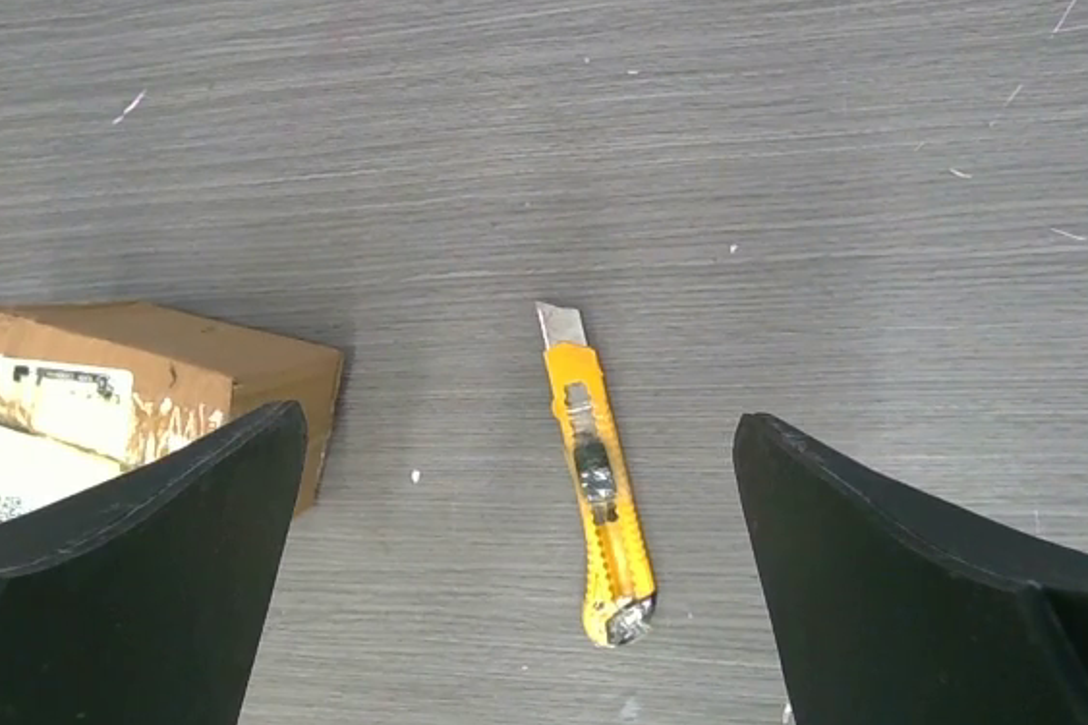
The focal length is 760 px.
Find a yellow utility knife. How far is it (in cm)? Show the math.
Pixel: (617, 606)
Edges: (575, 311), (624, 643)
Size in the image = √((624 − 575)² + (643 − 311)²) = 336 px
True size ≈ 14.1 cm
Distance = focal length × true size / size in the image = 760 × 14.1 / 336 = 31.9 cm
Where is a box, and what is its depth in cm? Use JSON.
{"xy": [64, 397], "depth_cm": 26.9}
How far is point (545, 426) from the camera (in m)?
0.334
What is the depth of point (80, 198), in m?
0.385
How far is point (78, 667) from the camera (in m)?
0.077
